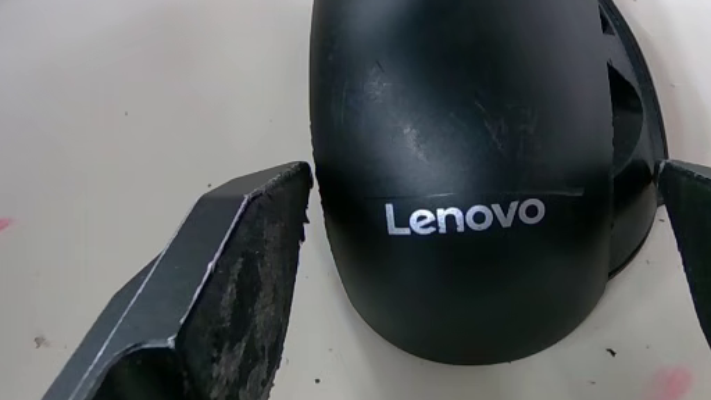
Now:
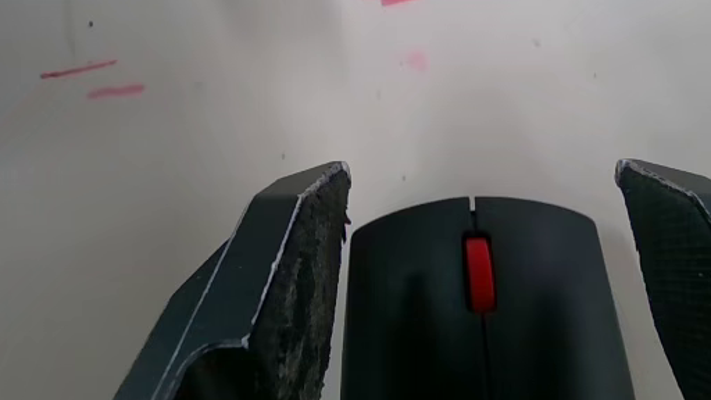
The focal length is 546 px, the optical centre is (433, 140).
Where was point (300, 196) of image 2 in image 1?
on the gripper
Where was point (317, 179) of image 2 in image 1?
on the gripper
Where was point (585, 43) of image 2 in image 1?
out of view
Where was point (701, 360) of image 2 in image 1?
on the gripper
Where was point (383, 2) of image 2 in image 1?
out of view
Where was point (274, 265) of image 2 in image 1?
on the gripper
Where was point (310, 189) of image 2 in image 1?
on the gripper
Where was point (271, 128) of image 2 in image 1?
out of view
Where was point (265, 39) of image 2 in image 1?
out of view
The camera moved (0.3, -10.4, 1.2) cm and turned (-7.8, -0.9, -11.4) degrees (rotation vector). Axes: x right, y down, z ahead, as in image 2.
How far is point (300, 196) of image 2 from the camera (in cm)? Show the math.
Match in image 1: it moves with the camera, so can't triangulate
Depth by eye ~ 7.9 cm
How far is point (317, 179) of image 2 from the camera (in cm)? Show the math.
Match in image 1: it moves with the camera, so can't triangulate
Depth by eye ~ 9.5 cm
